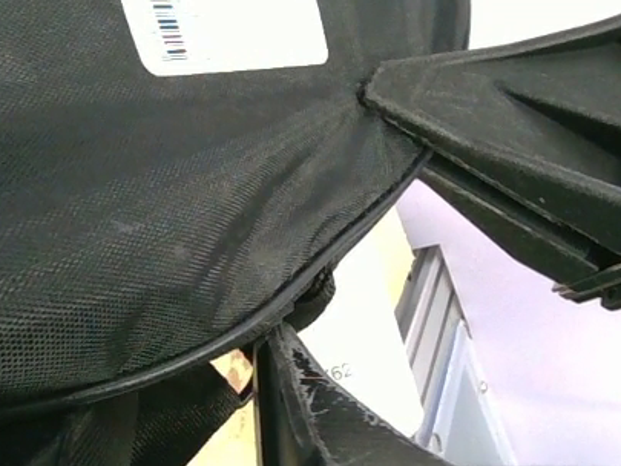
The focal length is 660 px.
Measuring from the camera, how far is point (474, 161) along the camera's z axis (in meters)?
0.170

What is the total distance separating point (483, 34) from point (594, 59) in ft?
1.067

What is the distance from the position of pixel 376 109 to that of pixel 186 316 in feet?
0.280

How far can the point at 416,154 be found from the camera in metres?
0.174

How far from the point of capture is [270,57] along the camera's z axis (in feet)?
0.480

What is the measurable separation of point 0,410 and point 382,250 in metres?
0.428

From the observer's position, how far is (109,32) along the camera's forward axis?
0.115 metres

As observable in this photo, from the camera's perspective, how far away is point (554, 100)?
0.175 metres

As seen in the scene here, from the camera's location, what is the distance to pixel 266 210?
12.8cm

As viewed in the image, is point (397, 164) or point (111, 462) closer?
point (111, 462)

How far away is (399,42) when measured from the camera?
0.189 m

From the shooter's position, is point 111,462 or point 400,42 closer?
point 111,462

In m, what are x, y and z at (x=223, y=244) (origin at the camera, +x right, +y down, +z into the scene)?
(-0.016, 0.002, 0.115)

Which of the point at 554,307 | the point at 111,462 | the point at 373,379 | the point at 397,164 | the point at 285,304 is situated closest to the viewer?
the point at 111,462

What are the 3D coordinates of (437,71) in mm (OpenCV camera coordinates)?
(32, -42, 174)

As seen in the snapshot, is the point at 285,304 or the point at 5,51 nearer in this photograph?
the point at 5,51

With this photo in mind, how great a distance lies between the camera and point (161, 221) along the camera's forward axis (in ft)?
0.349

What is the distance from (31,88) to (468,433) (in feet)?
1.763

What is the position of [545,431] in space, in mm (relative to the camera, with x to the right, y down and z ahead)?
(220, 188, 648)

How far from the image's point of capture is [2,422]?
79 mm

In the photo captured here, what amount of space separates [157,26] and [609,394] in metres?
0.593

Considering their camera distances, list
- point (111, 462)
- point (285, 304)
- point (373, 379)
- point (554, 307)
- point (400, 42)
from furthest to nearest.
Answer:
point (554, 307)
point (373, 379)
point (400, 42)
point (285, 304)
point (111, 462)

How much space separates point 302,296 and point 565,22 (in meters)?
0.415
